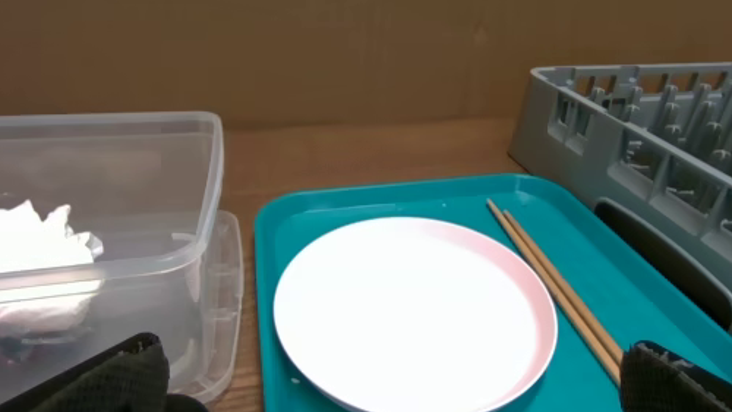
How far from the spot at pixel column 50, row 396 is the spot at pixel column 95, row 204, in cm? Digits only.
35.5

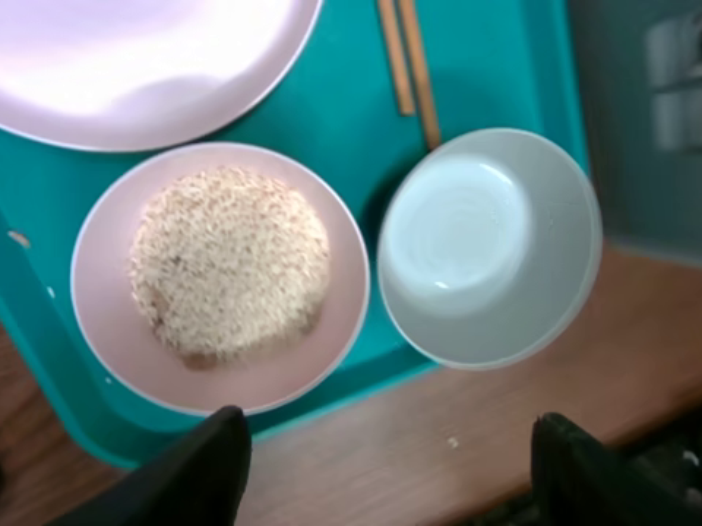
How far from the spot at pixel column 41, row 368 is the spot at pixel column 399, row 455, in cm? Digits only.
20.2

